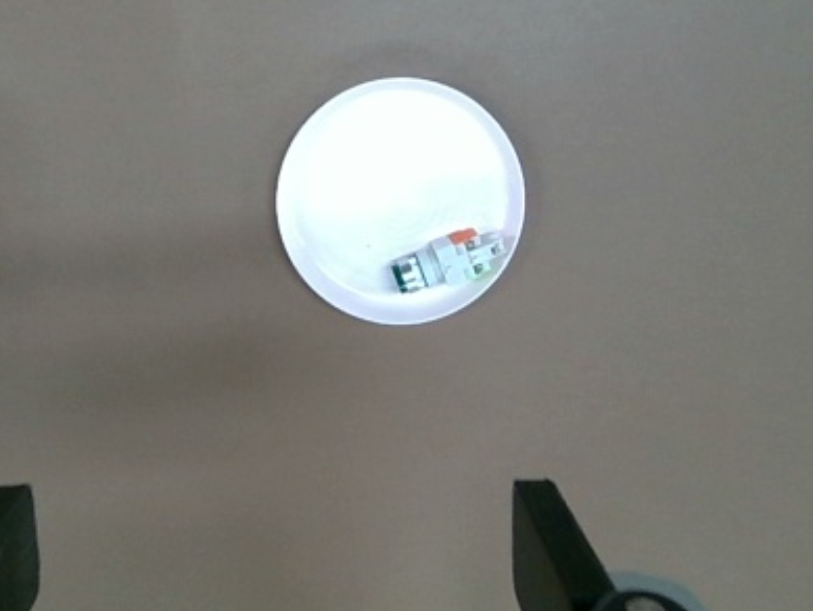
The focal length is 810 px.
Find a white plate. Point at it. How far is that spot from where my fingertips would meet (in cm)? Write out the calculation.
Where the fingertips would meet: at (275, 497), depth ~ 16.4 cm
White plate: at (400, 162), depth ~ 61.2 cm
Forward = object depth - fingertip depth = 61.2 - 16.4 = 44.8 cm
Right of the fingertips ~ 6.4 cm
Down from the fingertips ~ -9.0 cm
Straight-line distance = sqrt(forward**2 + right**2 + down**2) = sqrt(44.8**2 + 6.4**2 + (-9.0)**2) = 46.1 cm
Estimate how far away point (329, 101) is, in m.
0.60
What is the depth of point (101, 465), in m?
0.65
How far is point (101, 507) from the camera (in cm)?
65.3
